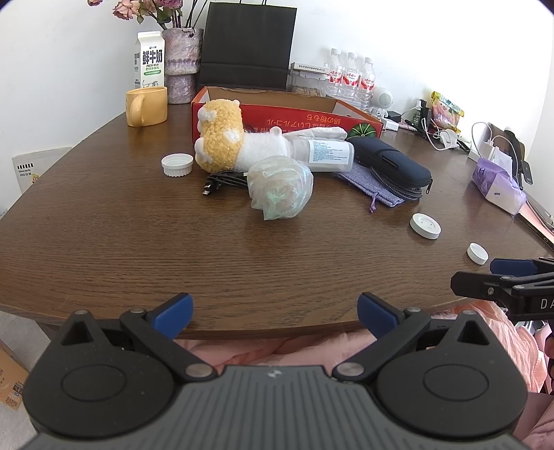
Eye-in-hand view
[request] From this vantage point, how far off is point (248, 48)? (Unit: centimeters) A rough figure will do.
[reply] Around 60 cm.
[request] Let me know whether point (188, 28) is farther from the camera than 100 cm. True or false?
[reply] False.
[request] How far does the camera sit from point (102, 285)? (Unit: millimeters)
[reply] Around 160 mm.
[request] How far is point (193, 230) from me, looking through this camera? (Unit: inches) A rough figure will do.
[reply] Around 9 in.
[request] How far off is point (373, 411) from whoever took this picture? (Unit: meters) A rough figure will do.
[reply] Around 0.04 m.
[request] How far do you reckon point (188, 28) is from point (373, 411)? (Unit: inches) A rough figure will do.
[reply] Around 32 in.
